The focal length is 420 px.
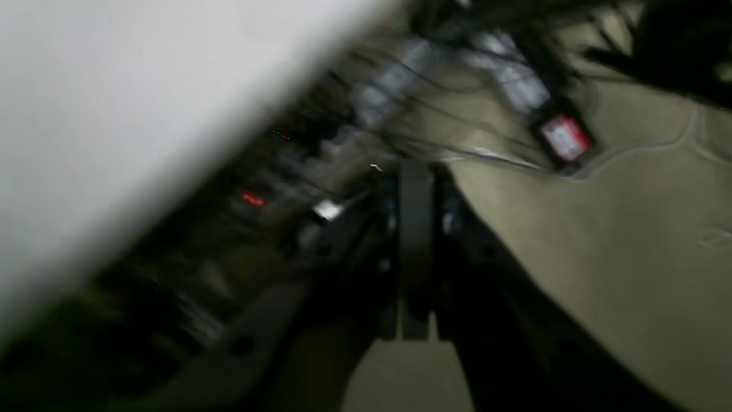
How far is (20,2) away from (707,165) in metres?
1.09

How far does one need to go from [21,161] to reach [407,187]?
0.11 meters

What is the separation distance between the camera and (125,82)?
114mm

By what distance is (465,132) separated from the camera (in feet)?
2.71

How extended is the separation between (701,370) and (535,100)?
0.84 metres

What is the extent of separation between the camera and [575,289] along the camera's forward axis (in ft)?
3.03

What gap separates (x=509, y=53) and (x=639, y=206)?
1.487ft

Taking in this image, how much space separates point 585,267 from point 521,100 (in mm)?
422

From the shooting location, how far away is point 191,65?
11.2cm

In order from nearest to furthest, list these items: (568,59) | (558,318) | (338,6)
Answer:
1. (558,318)
2. (338,6)
3. (568,59)

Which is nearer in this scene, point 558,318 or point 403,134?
point 558,318

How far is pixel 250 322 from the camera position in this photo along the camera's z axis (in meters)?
0.07

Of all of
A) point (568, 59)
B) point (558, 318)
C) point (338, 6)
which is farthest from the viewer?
point (568, 59)

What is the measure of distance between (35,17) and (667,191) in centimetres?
104.3

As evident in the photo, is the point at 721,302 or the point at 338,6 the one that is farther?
the point at 721,302

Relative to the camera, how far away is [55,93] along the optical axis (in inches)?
4.53

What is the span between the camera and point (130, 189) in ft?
0.41

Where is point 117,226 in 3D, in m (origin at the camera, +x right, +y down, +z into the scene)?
(-0.072, 0.006, 0.129)

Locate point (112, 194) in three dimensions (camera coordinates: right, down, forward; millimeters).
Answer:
(-71, -3, 125)

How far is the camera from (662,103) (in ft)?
2.62

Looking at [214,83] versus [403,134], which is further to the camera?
[403,134]

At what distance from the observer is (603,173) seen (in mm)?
839

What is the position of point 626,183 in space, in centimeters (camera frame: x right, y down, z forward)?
(56.5, -4.8, 84.3)
